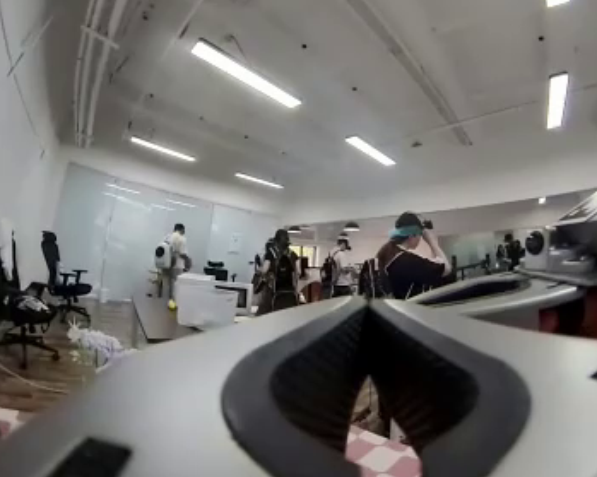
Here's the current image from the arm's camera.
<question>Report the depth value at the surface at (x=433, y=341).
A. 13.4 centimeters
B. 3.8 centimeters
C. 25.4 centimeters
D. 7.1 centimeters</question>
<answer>D</answer>
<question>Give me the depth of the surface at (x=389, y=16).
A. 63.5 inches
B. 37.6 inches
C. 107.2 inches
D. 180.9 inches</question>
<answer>A</answer>
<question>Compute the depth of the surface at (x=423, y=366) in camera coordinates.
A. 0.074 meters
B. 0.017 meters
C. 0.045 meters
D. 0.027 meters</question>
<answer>A</answer>
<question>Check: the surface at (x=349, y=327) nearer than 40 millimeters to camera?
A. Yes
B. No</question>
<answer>B</answer>
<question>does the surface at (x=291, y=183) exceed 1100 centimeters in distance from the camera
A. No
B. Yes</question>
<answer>A</answer>
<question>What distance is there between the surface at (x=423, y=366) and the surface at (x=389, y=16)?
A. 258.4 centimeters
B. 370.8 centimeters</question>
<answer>A</answer>
